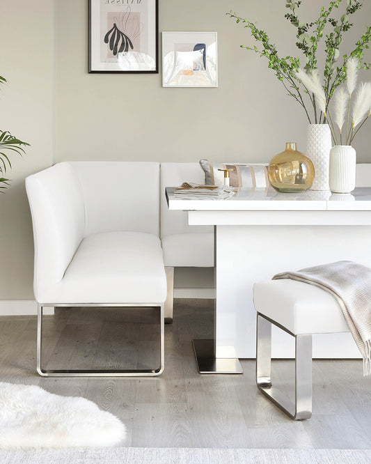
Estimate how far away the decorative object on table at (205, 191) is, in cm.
268.4
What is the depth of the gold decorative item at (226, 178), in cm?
286.1
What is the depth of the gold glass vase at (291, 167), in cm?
280.3
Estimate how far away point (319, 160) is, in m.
2.922
